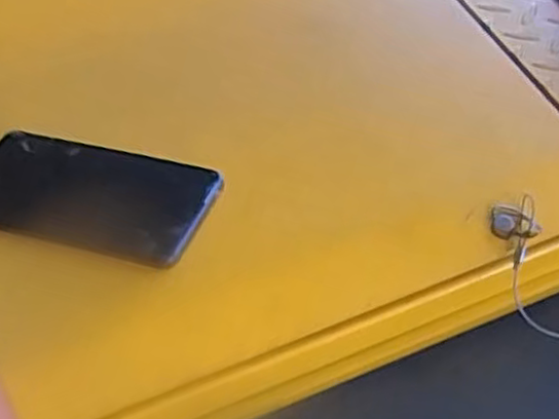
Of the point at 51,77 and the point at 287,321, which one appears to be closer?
the point at 287,321

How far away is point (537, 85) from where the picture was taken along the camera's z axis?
0.486 meters

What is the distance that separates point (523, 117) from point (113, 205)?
10.57 inches

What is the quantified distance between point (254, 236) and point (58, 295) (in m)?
0.119

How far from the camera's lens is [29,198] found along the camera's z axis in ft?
1.573

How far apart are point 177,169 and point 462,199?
182 mm

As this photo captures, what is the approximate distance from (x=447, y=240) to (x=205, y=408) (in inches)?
6.72

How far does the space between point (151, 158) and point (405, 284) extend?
0.186 m

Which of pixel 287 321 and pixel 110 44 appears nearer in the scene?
pixel 287 321

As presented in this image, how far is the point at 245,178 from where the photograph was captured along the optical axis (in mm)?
470

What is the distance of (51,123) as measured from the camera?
20.62 inches

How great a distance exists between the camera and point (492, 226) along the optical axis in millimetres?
414

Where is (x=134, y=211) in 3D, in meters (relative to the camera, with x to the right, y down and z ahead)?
(-0.086, 0.002, 0.454)

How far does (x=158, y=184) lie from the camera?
0.467m

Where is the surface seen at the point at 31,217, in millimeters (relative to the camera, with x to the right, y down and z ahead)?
(-149, 6, 464)

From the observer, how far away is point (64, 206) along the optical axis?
46.4 centimetres

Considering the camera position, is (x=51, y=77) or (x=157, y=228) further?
(x=51, y=77)

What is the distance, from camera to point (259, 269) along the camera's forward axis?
17.18 inches

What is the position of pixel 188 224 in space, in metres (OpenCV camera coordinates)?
(-0.053, 0.009, 0.442)

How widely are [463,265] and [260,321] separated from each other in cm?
12.3

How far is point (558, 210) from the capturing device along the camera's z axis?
418mm
